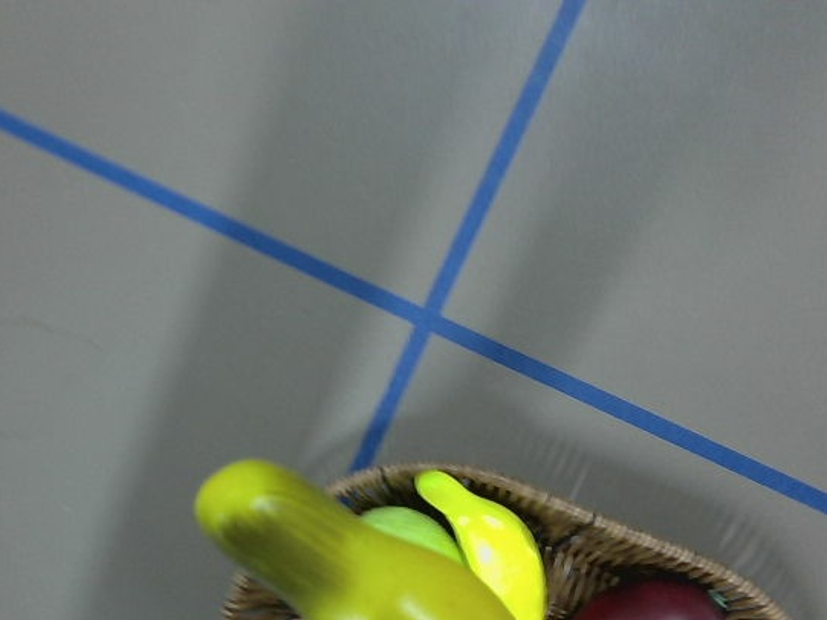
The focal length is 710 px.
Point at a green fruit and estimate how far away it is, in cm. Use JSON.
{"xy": [402, 523], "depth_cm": 34.5}
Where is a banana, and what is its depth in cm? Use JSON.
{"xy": [500, 550], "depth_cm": 33.2}
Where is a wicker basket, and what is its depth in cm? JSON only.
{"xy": [592, 550], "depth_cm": 35.7}
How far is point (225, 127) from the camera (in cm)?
37.5
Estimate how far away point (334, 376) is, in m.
0.38
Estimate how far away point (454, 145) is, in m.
0.36
